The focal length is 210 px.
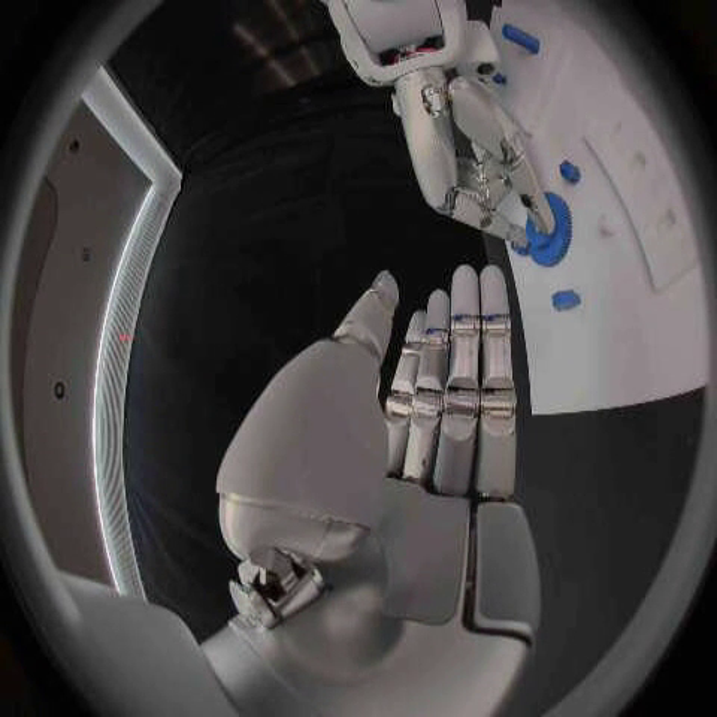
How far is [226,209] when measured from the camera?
83.1 cm

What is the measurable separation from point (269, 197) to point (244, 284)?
40.2 cm

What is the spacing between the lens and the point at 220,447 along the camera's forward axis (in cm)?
55.5

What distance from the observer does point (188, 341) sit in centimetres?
62.2

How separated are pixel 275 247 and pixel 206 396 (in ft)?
1.718

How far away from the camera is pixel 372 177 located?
2.501 ft

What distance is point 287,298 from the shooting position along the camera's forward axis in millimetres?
666

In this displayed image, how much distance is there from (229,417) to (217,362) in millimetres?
169

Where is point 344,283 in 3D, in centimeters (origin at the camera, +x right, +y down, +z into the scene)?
(-5.9, -19.8, 64.6)

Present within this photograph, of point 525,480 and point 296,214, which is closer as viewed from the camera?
point 525,480

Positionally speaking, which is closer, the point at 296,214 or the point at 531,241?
the point at 531,241

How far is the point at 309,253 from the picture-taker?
698 mm

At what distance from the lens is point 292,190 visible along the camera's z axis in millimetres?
798

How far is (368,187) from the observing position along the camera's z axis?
2.448 ft

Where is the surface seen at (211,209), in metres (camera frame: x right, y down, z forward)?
(-0.868, -0.684, 0.853)

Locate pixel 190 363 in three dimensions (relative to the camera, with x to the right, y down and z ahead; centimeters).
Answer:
(-65.0, 1.6, 60.4)

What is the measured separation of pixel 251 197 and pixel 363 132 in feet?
2.220

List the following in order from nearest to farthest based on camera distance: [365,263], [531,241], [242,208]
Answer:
1. [531,241]
2. [365,263]
3. [242,208]

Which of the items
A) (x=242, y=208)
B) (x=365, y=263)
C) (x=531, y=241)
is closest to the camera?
(x=531, y=241)

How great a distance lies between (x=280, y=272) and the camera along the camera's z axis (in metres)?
0.694

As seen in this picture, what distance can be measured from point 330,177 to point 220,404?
0.884 m

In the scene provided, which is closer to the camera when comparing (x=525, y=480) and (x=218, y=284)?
(x=525, y=480)

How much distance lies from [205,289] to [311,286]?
52.3 centimetres
